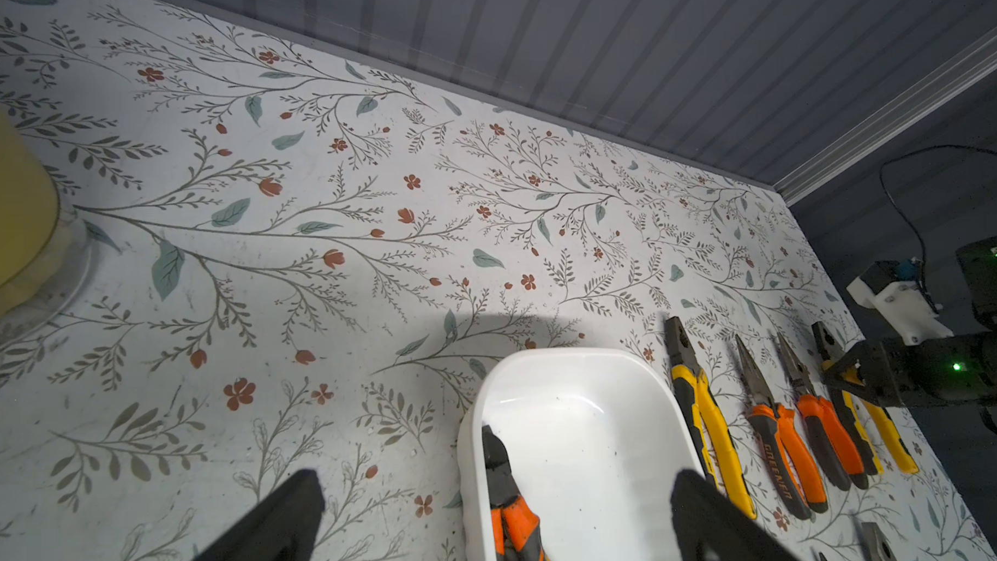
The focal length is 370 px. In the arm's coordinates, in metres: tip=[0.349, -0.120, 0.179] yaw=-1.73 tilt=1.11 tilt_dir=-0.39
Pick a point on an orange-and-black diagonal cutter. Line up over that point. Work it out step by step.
Orange-and-black diagonal cutter: pixel (514, 521)
Where the gripper would land: (381, 518)
Error right in the picture ≈ 0.071 m
Error up in the picture ≈ -0.002 m
Picture right, in the arm's axes = (cos(yaw), sin(yaw)) = (cos(-1.73), sin(-1.73)) = (-0.159, -0.987)
Picture up, in the arm's axes = (-sin(yaw), cos(yaw)) = (0.987, -0.159)
Move = error right * picture right + error up * picture up = 0.071 * (-0.159, -0.987) + (-0.002) * (0.987, -0.159) = (-0.013, -0.070) m
New position = tip + move = (0.349, -0.120) + (-0.013, -0.070) = (0.336, -0.190) m
Length of the move = sqrt((-0.013)^2 + (-0.070)^2) = 0.071 m
Already lined up (within 0.02 m)? 0.071 >= 0.02, so no
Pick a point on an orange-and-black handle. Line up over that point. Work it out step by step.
Orange-and-black handle: pixel (762, 417)
Where the gripper would land: (381, 518)
Error right in the picture ≈ 0.363 m
Error up in the picture ≈ 0.086 m
Picture right, in the arm's axes = (cos(yaw), sin(yaw)) = (cos(-1.73), sin(-1.73)) = (-0.159, -0.987)
Picture up, in the arm's axes = (-sin(yaw), cos(yaw)) = (0.987, -0.159)
Move = error right * picture right + error up * picture up = 0.363 * (-0.159, -0.987) + 0.086 * (0.987, -0.159) = (0.027, -0.372) m
New position = tip + move = (0.349, -0.120) + (0.027, -0.372) = (0.376, -0.492) m
Length of the move = sqrt(0.027^2 + (-0.372)^2) = 0.373 m
Already lined up (within 0.02 m)? 0.373 >= 0.02, so no
